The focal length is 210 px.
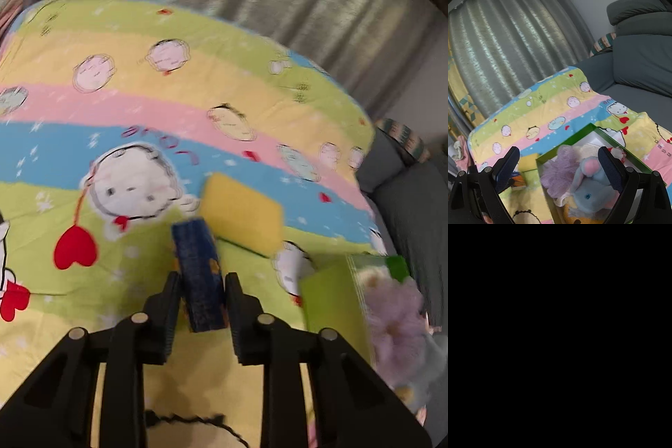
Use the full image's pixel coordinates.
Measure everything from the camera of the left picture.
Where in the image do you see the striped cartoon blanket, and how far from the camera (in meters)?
(135,102), 0.283 meters

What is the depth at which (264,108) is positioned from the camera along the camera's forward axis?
0.401 meters

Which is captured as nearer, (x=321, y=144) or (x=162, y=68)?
(x=162, y=68)

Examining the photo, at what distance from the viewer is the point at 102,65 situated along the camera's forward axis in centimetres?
25.1

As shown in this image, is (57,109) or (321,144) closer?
(57,109)

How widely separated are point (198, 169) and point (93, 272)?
169 millimetres

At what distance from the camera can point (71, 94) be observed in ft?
0.771

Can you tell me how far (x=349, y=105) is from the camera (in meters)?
0.436

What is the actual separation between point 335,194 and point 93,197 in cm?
43.4

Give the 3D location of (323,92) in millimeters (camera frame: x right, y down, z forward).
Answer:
(251, -320, 405)

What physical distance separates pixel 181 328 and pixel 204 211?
10.1cm

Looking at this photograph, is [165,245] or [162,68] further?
[162,68]

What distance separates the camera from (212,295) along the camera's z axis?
11.5cm

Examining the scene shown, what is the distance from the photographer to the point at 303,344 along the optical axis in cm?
6.9

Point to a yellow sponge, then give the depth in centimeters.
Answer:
(241, 214), 20.2 centimeters

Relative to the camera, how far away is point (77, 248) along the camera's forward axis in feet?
0.467

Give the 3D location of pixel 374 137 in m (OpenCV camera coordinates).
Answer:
(0.491, -0.277, 0.512)

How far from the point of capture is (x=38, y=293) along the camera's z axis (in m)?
0.107

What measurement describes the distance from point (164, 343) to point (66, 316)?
0.104 metres
